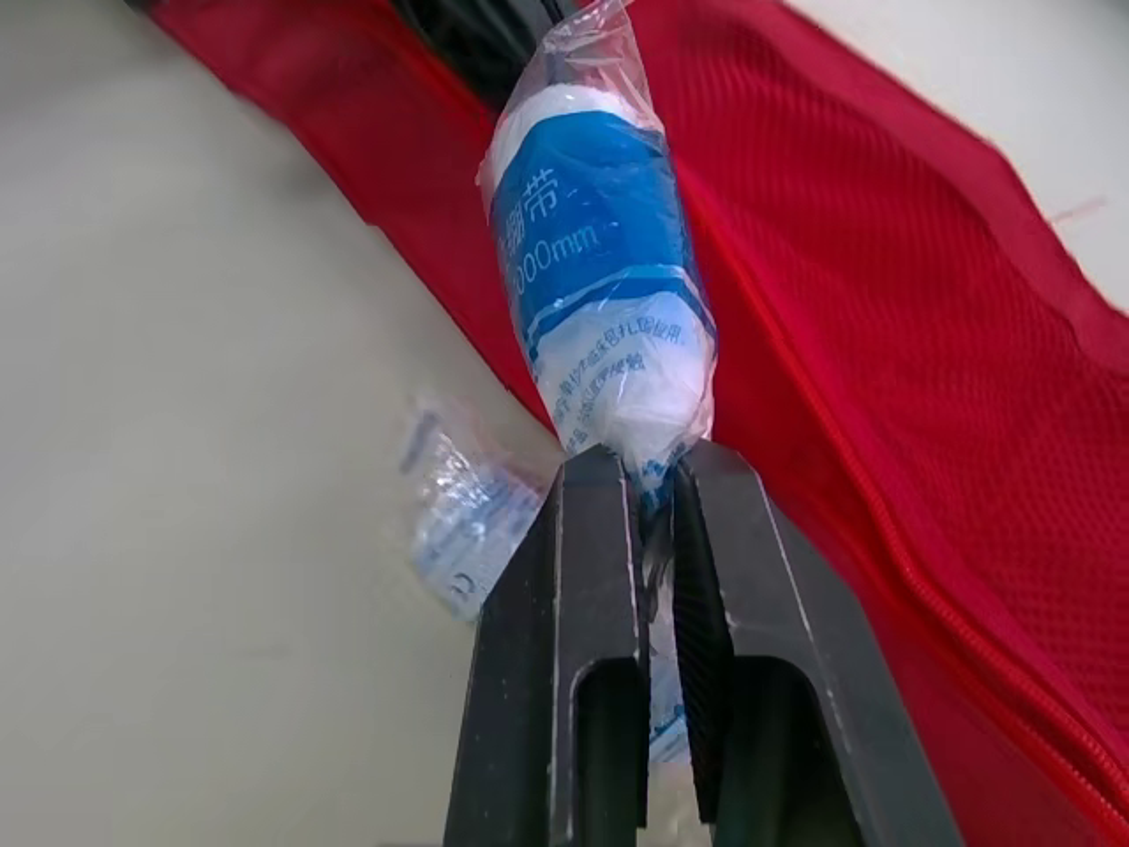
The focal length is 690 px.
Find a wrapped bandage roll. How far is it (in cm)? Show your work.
Pixel: (600, 265)
Opposite edges: (503, 279), (688, 231)
Apparent span = sqrt((688 - 503)^2 + (279 - 231)^2) = 191 px
Real span ≈ 3.2 cm
Depth = focal length * real span / apparent span = 690 * 3.2 / 191 = 11.6 cm
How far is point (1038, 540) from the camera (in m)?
0.173
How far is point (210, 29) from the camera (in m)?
0.201
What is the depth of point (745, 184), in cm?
20.5
